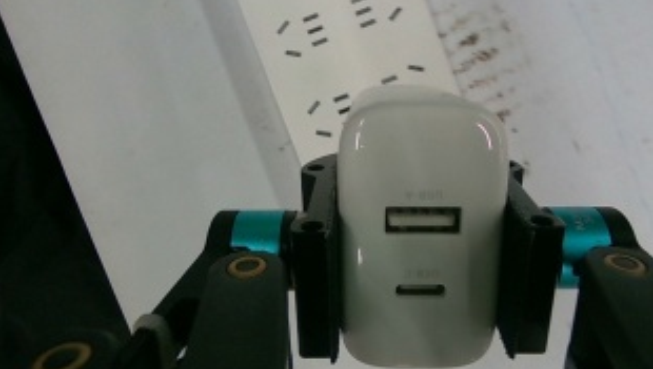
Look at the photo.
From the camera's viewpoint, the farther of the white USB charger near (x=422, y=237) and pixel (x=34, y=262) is pixel (x=34, y=262).
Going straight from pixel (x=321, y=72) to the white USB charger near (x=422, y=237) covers 15.7 cm.
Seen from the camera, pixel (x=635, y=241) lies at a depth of 8.1 cm.
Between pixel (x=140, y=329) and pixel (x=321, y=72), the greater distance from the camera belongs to pixel (x=321, y=72).
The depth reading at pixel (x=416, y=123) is 8.0 cm.
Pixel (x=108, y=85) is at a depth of 26.3 cm.
